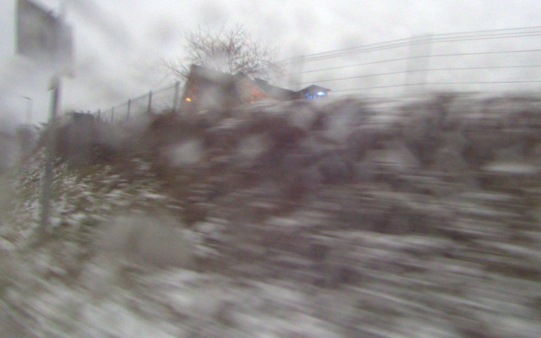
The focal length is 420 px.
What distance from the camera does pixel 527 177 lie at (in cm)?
352

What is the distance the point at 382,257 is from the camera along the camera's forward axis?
3.46 m

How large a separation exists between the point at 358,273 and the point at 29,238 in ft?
19.2

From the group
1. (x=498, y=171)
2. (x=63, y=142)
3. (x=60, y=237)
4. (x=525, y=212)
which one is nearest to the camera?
(x=525, y=212)

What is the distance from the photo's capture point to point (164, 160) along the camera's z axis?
7.08 meters

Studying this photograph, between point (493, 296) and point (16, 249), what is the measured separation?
6323 mm

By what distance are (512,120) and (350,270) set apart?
2286 millimetres

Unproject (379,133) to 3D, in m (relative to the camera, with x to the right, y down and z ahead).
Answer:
(1.25, -0.39, 4.77)

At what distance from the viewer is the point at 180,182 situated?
635 centimetres

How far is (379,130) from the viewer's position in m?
4.84

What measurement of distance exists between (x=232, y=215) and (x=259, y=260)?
993 millimetres

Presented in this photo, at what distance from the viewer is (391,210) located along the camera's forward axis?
151 inches

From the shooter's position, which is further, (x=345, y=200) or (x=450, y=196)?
(x=345, y=200)

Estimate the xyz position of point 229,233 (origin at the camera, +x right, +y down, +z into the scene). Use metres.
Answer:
(-0.45, 0.69, 4.69)

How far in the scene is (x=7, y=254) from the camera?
6007 millimetres

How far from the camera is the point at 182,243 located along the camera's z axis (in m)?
4.90

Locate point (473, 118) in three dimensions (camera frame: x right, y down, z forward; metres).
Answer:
(2.13, -0.51, 4.32)

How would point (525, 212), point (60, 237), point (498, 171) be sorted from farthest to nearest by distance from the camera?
point (60, 237), point (498, 171), point (525, 212)

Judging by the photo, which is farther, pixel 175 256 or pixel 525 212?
pixel 175 256

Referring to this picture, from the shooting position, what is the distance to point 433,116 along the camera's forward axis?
451cm

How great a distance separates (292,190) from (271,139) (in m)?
0.82

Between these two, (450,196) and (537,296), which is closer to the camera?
(537,296)

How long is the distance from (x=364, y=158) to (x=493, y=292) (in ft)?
6.61
